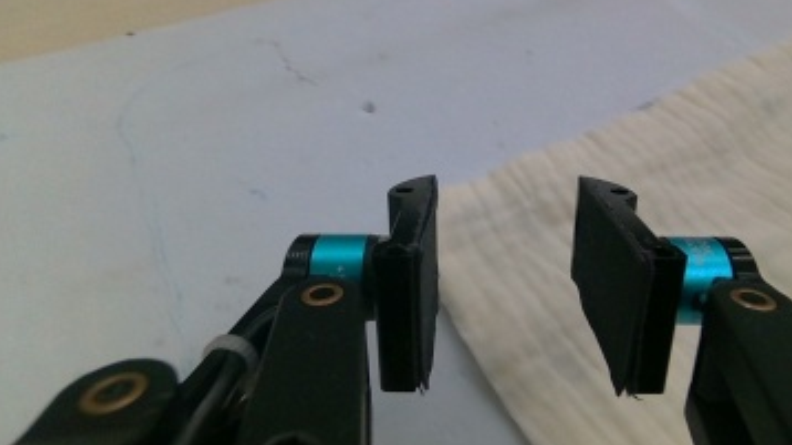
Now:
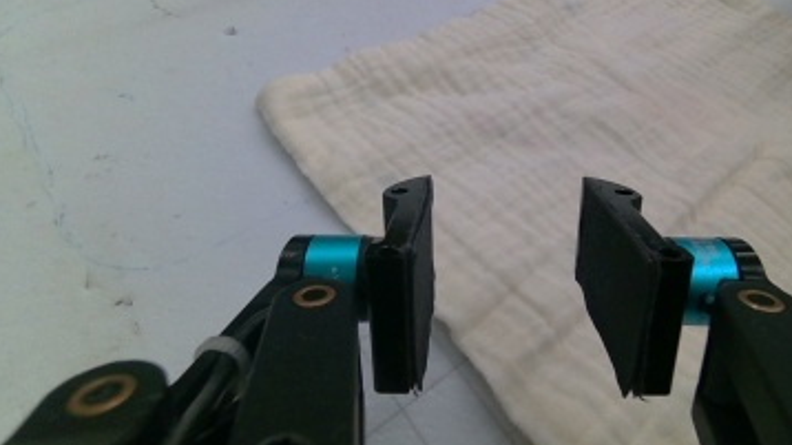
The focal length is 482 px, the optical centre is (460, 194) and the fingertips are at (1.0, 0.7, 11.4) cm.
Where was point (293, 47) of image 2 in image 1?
[439, 136]
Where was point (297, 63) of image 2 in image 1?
[443, 158]
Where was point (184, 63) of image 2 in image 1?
[319, 149]
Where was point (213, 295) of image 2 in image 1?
out of view
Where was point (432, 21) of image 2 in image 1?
[598, 110]
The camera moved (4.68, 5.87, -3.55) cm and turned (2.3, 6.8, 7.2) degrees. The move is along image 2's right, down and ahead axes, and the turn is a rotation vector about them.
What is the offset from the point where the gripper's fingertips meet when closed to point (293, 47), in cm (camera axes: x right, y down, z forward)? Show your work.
In image 1: (439, 136)
Lens distortion: small
With the camera's turn undone = (439, 136) rotated by (-2.3, -6.8, -7.2) degrees = (375, 162)
Shift in y = 162 - 47 = 115 px
Pixels from centre = 162 - 194 = -32 px
Depth = (focal length * move down - pixels from centre * move ahead) / shift = (482 * 5.87 - (-32) * (-3.55)) / 115 = (2829.34 - 113.6) / 115 = 2715.74 / 115 = 23.6 cm
Right of the camera = (x - centre x) * depth / focal length = (293 - 460) * 23.6 / 482 = -8.2 cm
Down from the camera = (y - centre y) * depth / focal length = (47 - 194) * 23.6 / 482 = -7.2 cm
From the fingertips = (right, down, depth) - fingertips = (-8.2, -7.2, 23.6) - (1.0, 0.7, 11.4) = (-9.2, -7.9, 12.2) cm
Would closing now pinch that exact spot? no
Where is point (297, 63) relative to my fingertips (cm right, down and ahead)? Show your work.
In image 1: (443, 158)
Lens distortion: small
With the camera's turn undone = (443, 158) rotated by (-2.3, -6.8, -7.2) degrees = (382, 183)
Shift in y = 183 - 63 = 120 px
Pixels from centre = 183 - 194 = -11 px
Depth = (focal length * move down - pixels from centre * move ahead) / shift = (482 * 5.87 - (-11) * (-3.55)) / 120 = (2829.34 - 39.05) / 120 = 2790.29 / 120 = 23.3 cm
Right of the camera = (x - centre x) * depth / focal length = (297 - 460) * 23.3 / 482 = -7.9 cm
Down from the camera = (y - centre y) * depth / focal length = (63 - 194) * 23.3 / 482 = -6.3 cm
From the fingertips = (right, down, depth) - fingertips = (-7.9, -6.3, 23.3) - (1.0, 0.7, 11.4) = (-8.9, -7.0, 11.9) cm
Would closing now pinch that exact spot? no
